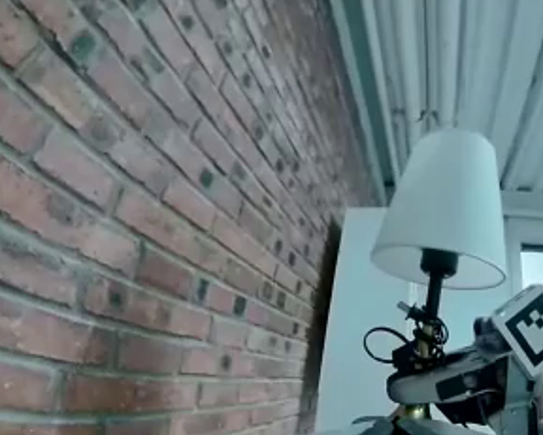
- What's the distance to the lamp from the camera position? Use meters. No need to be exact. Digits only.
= 0.24
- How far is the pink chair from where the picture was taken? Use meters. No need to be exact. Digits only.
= No pink chair in view
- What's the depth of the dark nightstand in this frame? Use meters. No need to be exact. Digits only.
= No dark nightstand in view
